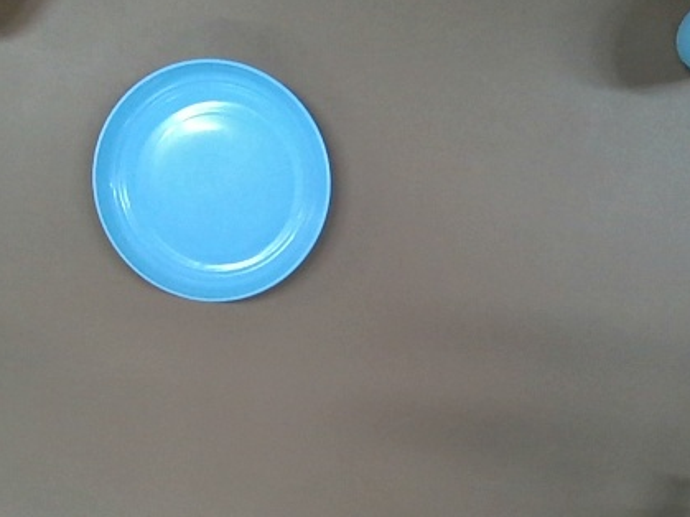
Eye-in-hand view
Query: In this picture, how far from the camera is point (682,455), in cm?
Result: About 60.8 cm.
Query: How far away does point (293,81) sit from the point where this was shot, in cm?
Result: Looks like 54.1 cm.
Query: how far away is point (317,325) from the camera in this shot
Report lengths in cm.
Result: It's 57.2 cm away.
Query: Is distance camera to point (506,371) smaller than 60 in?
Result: yes
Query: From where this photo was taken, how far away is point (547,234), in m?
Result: The camera is 0.570 m from point (547,234).
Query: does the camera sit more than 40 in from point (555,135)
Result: no
